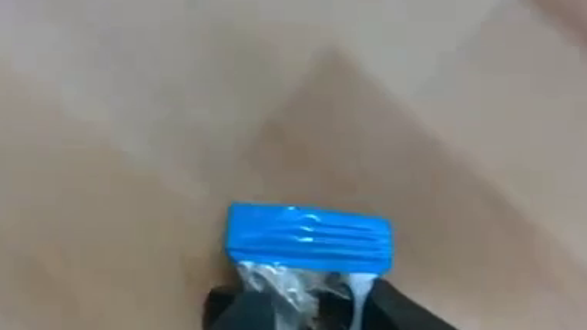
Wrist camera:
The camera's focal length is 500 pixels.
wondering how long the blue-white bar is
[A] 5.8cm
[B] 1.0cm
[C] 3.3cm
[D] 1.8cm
C
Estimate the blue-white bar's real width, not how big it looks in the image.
1.2cm
